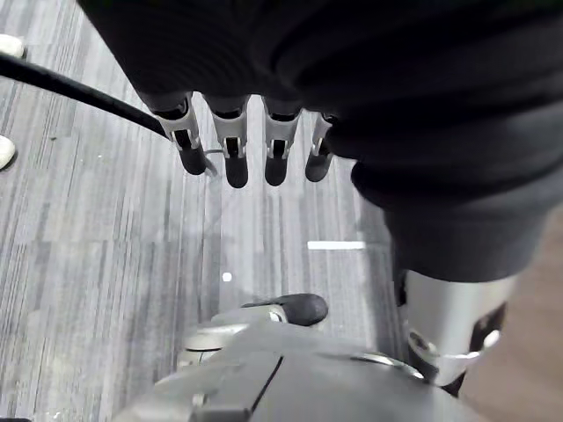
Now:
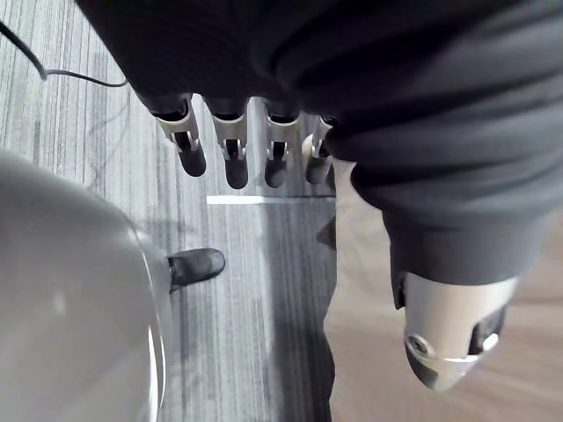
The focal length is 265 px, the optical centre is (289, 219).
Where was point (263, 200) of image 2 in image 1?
[365, 245]
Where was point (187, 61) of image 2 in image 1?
on the gripper
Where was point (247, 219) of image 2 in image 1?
[349, 265]
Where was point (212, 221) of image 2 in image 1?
[313, 266]
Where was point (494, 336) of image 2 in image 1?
on the gripper
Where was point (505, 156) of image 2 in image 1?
on the gripper
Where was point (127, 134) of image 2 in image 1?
hidden
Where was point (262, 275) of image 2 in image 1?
[366, 326]
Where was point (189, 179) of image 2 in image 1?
[291, 226]
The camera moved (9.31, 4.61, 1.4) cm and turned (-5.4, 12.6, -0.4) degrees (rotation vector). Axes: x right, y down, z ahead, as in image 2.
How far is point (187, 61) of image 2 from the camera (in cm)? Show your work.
In image 1: it moves with the camera, so can't triangulate
Depth: about 6.9 cm
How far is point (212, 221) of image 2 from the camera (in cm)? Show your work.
In image 1: (313, 266)
Lens distortion: small
With the camera's turn undone = (313, 266) rotated by (5.4, -12.6, 0.4) degrees = (254, 241)
Parallax in x = 254 - 212 = 42 px
Pixels from centre = 254 - 289 = -35 px
Depth = (focal length * move right - pixels from centre * move ahead) / parallax = (265 * 9.31 - (-35) * 1.4) / 42 = (2467.15 - (-49)) / 42 = 2516.15 / 42 = 59.9 cm
